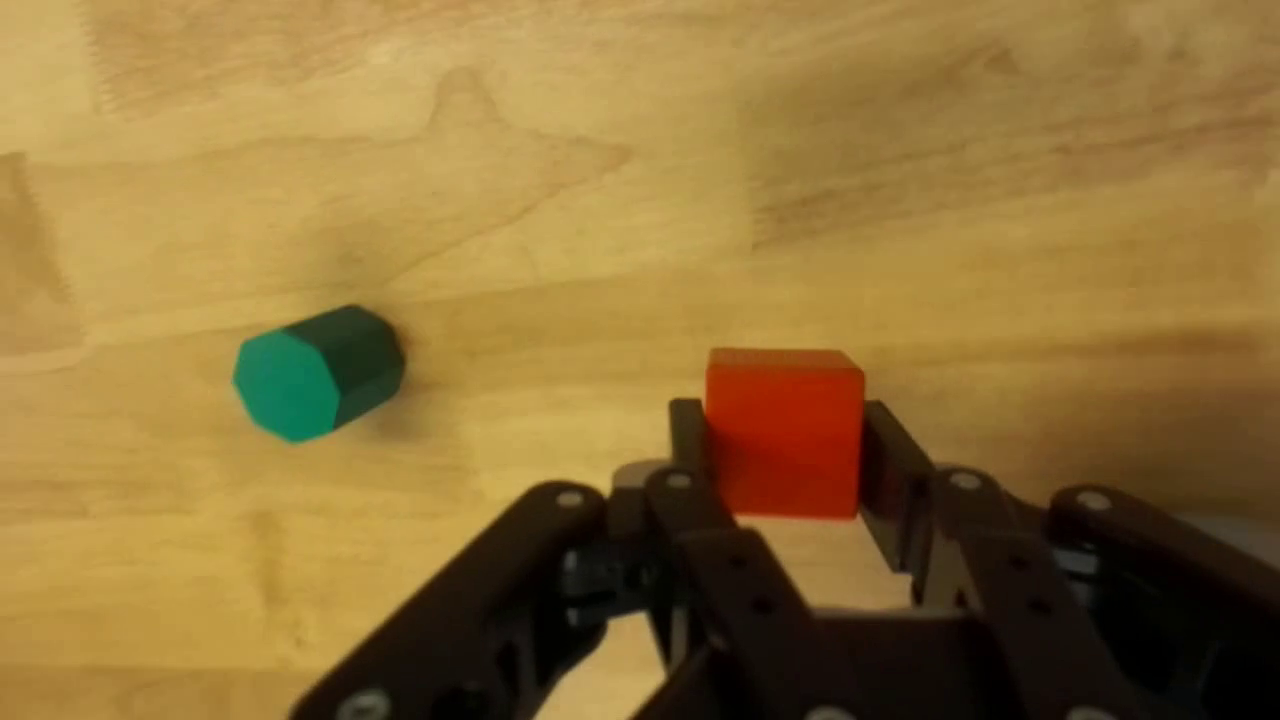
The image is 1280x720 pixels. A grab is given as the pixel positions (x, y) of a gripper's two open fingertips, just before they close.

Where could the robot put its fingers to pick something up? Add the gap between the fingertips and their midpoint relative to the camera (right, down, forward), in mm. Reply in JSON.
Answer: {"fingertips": [[300, 285], [382, 436]], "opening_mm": 59, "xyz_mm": [-106, -1, 257]}

